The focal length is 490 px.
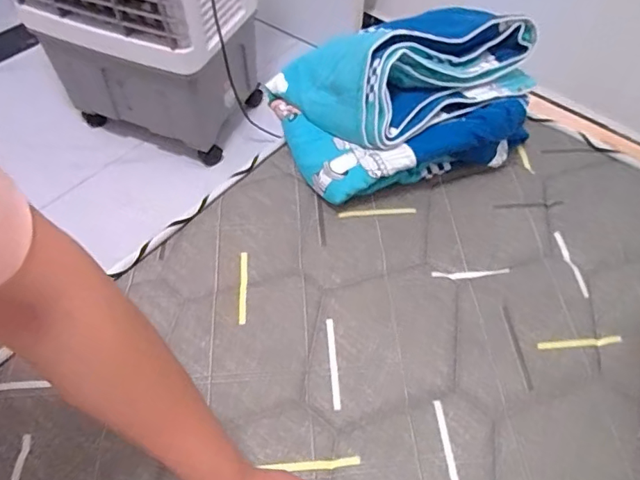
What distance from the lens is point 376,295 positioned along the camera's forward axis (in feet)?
1.992

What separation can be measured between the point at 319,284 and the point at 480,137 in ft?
1.007

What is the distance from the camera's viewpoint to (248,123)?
4.476 feet

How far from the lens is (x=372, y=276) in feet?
2.044

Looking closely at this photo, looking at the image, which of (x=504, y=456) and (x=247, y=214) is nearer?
(x=504, y=456)

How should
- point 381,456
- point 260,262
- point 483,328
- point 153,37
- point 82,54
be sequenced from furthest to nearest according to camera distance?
point 82,54, point 153,37, point 260,262, point 483,328, point 381,456

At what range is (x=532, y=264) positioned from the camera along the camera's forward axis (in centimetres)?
64.1

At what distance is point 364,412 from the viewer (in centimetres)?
51.7

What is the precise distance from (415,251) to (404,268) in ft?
0.105

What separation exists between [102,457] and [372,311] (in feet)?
1.091

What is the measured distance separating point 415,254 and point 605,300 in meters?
0.245

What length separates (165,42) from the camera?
1045mm

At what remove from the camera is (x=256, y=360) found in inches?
21.75

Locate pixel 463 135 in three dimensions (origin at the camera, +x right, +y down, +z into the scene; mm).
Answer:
(202, -144, 686)

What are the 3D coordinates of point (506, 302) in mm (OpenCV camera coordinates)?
(234, 79, 599)

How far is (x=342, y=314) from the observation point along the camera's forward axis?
591mm

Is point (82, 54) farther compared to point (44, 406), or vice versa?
point (82, 54)

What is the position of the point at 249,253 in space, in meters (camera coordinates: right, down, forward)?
(-0.093, 0.019, 0.645)

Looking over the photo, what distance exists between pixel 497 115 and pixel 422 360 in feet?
1.171

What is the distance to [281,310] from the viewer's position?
1.952 ft

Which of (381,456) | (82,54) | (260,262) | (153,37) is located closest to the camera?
(381,456)

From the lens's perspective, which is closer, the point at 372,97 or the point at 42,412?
the point at 42,412

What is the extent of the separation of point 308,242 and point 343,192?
8.6 centimetres
